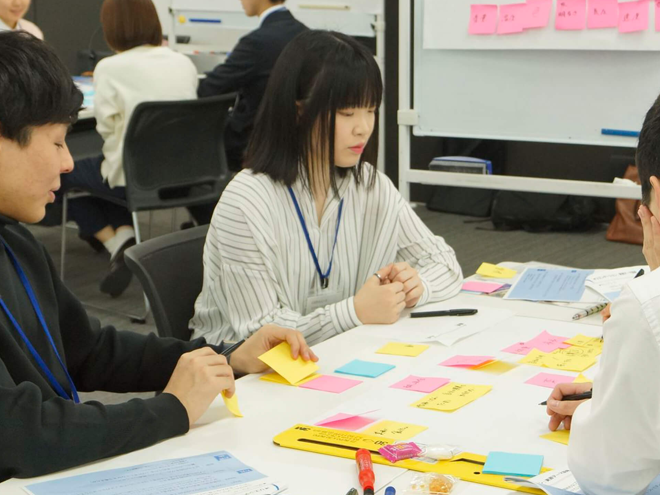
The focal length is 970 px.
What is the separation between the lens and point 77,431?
4.31ft

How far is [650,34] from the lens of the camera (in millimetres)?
3134

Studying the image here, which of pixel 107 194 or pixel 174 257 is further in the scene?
pixel 107 194

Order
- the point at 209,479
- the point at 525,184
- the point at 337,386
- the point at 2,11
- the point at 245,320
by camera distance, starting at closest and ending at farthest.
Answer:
the point at 209,479 < the point at 337,386 < the point at 245,320 < the point at 525,184 < the point at 2,11

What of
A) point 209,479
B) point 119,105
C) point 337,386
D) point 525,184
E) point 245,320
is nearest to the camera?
point 209,479

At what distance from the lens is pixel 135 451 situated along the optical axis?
1.38 m

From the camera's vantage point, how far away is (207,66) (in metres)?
5.57

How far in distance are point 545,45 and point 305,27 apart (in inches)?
54.7

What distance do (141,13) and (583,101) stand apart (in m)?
2.00

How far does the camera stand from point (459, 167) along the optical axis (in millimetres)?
3659

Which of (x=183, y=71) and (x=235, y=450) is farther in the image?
(x=183, y=71)

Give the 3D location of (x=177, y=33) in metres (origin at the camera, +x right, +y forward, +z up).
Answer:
(-1.02, 6.65, 1.44)

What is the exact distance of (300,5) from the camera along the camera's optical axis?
608cm

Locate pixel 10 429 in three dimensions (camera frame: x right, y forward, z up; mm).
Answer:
(-404, 1268, -231)

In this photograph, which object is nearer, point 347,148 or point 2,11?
point 347,148

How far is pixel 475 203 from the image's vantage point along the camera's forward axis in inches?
237

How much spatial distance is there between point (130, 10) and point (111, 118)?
0.49 metres

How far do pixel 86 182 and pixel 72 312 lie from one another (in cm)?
264

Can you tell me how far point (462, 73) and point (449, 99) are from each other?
0.12 meters

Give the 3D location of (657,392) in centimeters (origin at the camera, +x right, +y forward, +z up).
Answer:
(35, 102, -16)

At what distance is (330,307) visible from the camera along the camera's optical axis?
204 centimetres

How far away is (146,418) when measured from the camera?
4.52ft

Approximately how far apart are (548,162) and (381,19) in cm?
135
